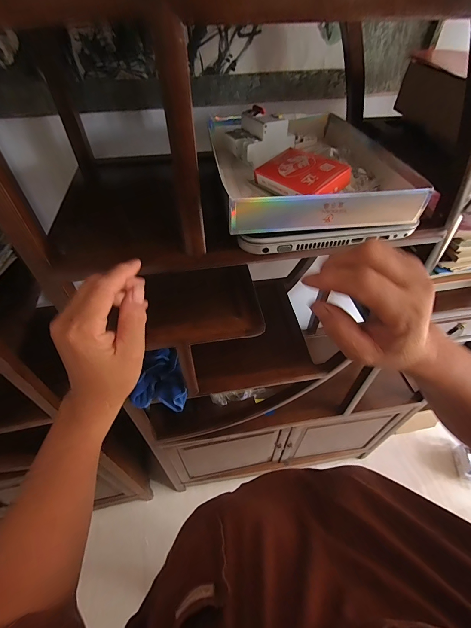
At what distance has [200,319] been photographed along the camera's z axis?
51.8cm

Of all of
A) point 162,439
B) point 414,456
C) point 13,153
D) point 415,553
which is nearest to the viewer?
point 415,553

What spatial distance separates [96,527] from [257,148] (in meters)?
1.47

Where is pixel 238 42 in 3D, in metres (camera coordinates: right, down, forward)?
(0.006, -0.499, 0.535)

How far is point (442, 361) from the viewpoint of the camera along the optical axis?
0.26 m

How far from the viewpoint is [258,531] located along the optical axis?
27.2cm

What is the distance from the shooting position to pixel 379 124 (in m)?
0.61

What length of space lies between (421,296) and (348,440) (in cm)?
135.4

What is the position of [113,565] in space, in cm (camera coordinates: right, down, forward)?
(-47.4, 97.7, 113.1)

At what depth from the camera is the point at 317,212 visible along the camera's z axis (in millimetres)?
326

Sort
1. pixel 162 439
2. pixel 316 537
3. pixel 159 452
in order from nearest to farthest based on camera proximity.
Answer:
1. pixel 316 537
2. pixel 162 439
3. pixel 159 452

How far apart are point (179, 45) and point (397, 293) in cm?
25.1

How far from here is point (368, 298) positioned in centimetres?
19.8

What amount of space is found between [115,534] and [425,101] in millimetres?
1649

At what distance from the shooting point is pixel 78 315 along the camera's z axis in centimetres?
22.6

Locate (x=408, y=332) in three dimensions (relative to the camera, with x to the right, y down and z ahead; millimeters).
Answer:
(123, 13, 207)

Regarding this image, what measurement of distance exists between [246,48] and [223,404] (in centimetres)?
85.8

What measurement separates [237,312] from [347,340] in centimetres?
33.2

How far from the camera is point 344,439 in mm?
1359

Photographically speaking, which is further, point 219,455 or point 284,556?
point 219,455

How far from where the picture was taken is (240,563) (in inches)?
9.38

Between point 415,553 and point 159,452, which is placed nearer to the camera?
point 415,553

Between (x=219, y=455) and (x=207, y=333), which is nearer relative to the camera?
(x=207, y=333)
